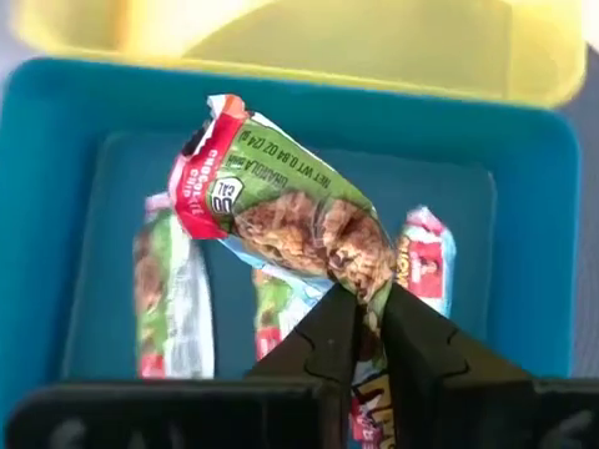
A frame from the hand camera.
What's the z-distance of the spot at (20, 258) from the camera?
Answer:
8.1 in
Give me the range from the camera to the spot at (14, 41).
Answer:
10.5 in
What is the Euclidean distance between the spot at (20, 258) and the spot at (237, 210)?
Answer:
6.5 in
